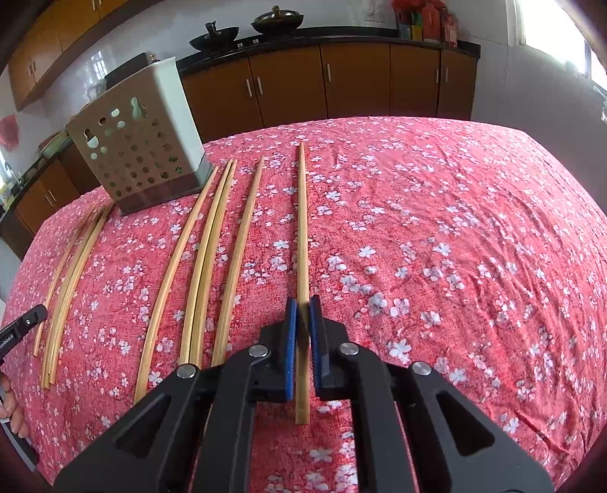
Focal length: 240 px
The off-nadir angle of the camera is 40°.
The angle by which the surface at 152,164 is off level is 87°.
